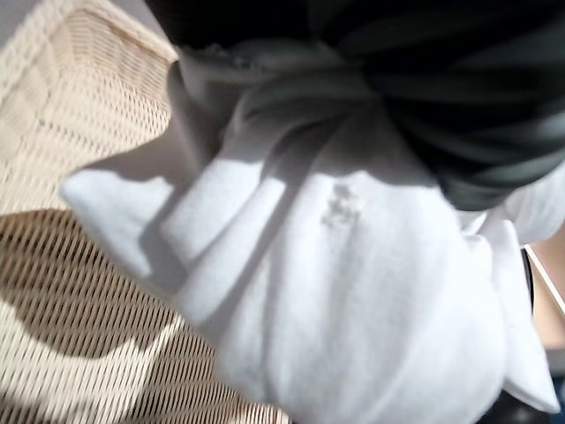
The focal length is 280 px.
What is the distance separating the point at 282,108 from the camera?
0.237 feet

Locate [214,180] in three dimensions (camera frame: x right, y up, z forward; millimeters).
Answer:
(-19, 12, 71)

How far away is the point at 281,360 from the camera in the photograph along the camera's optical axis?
7.0cm

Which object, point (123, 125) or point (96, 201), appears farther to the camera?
point (123, 125)

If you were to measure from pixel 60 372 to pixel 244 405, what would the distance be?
0.166 meters

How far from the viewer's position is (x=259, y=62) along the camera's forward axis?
0.067 meters

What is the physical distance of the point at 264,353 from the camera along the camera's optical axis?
0.070 meters

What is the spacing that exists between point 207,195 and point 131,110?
25.0 centimetres

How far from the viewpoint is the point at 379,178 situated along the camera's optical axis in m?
0.071

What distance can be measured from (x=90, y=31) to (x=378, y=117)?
269 millimetres

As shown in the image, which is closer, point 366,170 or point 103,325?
point 366,170

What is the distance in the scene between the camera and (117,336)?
22.9 cm

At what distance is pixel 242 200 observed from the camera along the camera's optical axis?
7.3 centimetres

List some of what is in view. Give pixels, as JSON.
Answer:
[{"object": "cloth", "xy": [353, 292]}]

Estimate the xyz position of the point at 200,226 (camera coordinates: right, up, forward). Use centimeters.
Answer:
(-2.3, 0.0, 7.1)

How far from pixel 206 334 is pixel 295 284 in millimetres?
29

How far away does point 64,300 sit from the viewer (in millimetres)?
209

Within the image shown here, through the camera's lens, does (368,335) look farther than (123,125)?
No
